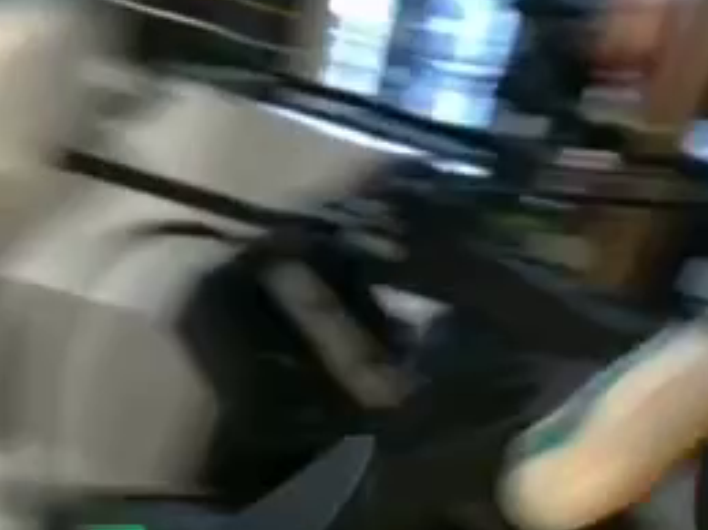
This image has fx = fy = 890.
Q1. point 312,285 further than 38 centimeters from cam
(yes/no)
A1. no

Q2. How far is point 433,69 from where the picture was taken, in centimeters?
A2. 359.7

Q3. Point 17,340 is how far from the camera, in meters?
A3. 2.923

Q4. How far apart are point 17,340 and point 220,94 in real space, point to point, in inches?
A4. 43.0

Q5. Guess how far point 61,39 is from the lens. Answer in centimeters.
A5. 355.0

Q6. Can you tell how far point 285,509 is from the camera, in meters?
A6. 0.082

